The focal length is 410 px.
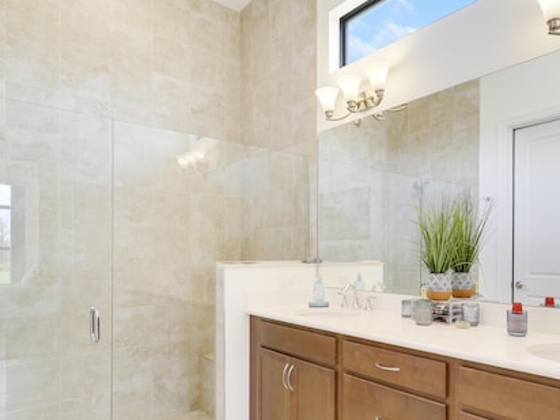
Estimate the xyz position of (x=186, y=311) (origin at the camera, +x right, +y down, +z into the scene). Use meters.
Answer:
(-0.57, 0.64, 2.64)

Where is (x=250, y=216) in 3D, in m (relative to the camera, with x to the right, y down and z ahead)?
(-0.19, 0.05, 2.89)

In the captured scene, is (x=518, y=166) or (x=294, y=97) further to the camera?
(x=294, y=97)

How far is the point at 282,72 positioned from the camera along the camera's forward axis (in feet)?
10.7

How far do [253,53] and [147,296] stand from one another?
2164 millimetres

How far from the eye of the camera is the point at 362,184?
2540mm

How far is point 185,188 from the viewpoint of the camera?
9.01 feet

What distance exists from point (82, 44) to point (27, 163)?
110cm

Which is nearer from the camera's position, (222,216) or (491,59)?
(491,59)

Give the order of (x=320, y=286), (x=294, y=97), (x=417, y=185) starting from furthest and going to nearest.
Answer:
(x=294, y=97) > (x=320, y=286) > (x=417, y=185)

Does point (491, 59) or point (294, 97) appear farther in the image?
point (294, 97)

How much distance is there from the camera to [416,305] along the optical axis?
1.83 m

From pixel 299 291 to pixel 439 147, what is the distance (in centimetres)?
122

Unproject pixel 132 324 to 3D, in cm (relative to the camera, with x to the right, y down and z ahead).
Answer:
(-85, 68, 252)

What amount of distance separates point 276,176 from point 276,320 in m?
1.14

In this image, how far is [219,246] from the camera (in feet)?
9.08

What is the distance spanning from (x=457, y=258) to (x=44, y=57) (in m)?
2.85

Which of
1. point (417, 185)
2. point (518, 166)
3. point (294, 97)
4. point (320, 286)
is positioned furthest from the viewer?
point (294, 97)

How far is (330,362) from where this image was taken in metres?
1.83

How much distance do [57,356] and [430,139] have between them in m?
2.33

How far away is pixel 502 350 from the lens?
1.28 metres

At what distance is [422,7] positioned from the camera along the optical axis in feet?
7.75

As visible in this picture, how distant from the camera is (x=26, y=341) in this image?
2352 millimetres
